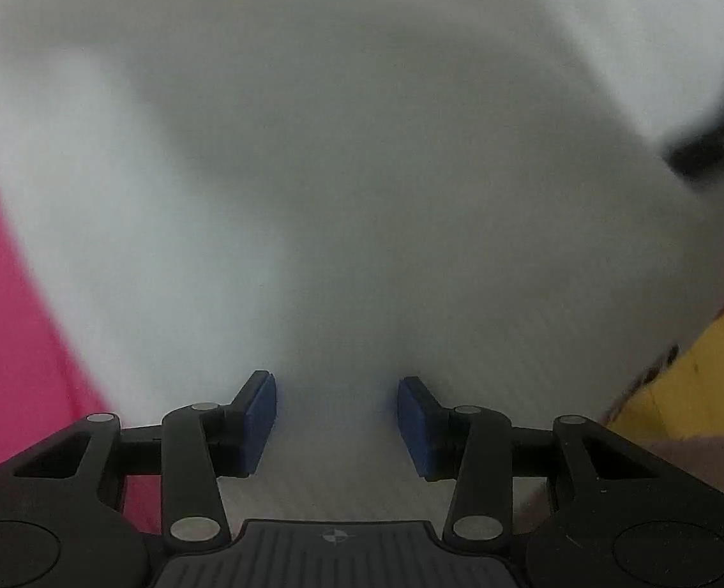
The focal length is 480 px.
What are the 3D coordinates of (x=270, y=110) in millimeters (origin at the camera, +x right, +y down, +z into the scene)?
(-39, -80, 195)

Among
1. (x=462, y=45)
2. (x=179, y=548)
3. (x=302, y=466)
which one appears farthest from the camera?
(x=462, y=45)

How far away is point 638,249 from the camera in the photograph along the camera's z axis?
0.640 ft

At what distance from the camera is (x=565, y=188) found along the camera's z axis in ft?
0.653

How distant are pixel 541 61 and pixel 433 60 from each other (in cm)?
6.0

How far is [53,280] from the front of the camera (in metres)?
0.169

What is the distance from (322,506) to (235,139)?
15.0 cm

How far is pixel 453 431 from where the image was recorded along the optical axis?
0.368ft

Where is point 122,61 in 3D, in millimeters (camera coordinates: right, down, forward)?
(-116, -114, 193)

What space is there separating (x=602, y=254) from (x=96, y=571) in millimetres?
210

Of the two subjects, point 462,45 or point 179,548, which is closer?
point 179,548

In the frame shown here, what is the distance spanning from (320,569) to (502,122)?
0.200 m

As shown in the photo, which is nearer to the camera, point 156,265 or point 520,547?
point 520,547

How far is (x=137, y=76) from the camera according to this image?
19.2 centimetres

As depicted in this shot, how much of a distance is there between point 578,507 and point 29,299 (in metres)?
0.207

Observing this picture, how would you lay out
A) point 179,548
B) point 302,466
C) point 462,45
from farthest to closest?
point 462,45
point 302,466
point 179,548

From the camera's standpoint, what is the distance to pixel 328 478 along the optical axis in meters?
0.158

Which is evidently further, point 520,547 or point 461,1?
point 461,1

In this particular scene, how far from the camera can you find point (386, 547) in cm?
6.5

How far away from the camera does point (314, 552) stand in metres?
0.063

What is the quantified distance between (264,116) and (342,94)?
3.6 centimetres

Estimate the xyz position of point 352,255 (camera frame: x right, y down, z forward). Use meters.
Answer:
(-0.004, -0.015, 0.184)

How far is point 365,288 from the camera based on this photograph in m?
0.182
